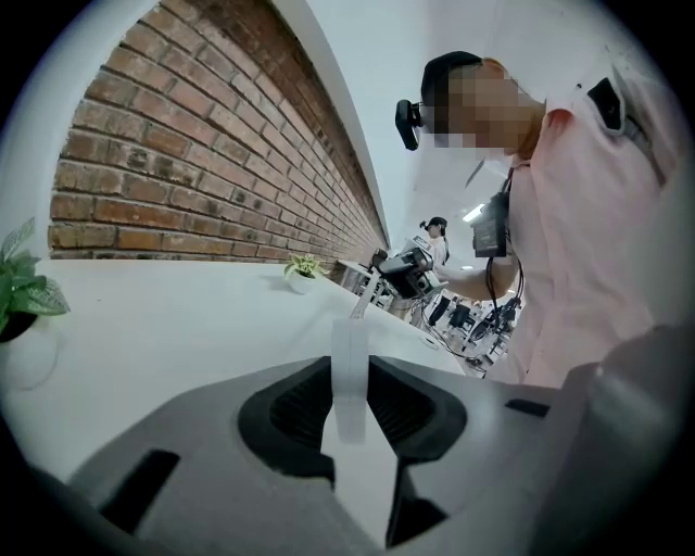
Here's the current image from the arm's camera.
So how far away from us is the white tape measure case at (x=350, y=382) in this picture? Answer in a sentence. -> Relative to the camera, the white tape measure case at (x=350, y=382) sits at a depth of 0.097 m.
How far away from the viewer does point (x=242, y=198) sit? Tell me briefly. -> In camera coordinates, point (x=242, y=198) has a depth of 0.450 m.
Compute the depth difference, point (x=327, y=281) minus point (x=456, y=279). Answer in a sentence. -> How much farther point (x=327, y=281) is than point (x=456, y=279) from the camera: 0.167 m.
